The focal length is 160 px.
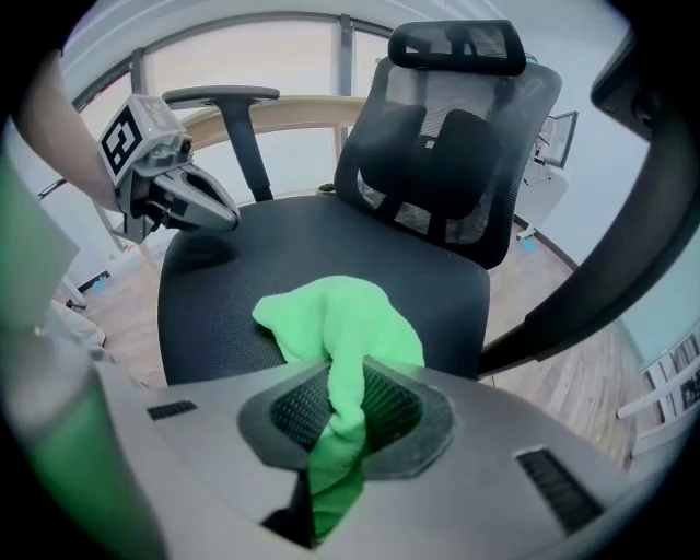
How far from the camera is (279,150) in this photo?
1048 millimetres

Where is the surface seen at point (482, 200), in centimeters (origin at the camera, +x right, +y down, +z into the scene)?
(25.6, -15.6, 24.3)

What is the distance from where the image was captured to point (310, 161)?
1.180 m

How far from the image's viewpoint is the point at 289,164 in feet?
3.788

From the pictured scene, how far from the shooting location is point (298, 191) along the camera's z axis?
53.07 inches

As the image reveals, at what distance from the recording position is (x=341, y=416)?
0.096m

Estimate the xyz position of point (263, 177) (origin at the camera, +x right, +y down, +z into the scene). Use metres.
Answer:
(-0.211, -0.258, 0.337)

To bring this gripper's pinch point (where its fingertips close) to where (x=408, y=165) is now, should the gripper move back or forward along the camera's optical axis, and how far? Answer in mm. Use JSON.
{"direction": "forward", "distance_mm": 214}

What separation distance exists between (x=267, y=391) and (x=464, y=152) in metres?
0.437

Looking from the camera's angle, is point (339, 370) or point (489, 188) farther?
point (489, 188)

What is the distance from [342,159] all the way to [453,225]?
13.58 inches

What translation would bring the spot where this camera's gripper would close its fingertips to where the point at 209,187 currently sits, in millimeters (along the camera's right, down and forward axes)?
(-182, -182, 58)

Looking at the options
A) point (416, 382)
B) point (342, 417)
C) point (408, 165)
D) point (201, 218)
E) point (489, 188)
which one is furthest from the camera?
point (408, 165)

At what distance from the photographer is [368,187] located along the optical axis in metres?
0.410

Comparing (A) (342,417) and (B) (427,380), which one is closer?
(B) (427,380)

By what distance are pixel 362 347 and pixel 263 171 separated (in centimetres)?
44.3

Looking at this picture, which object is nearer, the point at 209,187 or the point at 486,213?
the point at 209,187

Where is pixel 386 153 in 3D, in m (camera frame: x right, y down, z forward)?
(0.092, -0.317, 0.337)

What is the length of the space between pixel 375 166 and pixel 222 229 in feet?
1.254

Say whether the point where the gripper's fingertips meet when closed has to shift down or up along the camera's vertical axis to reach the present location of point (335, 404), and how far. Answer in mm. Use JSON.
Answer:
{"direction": "down", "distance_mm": 30}

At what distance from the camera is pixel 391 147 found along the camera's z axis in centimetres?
32.4

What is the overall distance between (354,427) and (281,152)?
160.2cm

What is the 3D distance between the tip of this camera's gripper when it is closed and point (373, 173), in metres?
0.442

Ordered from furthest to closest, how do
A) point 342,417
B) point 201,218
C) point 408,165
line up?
1. point 408,165
2. point 201,218
3. point 342,417

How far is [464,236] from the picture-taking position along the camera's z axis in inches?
11.86

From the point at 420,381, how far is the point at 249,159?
0.481 m

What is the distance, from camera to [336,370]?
100mm
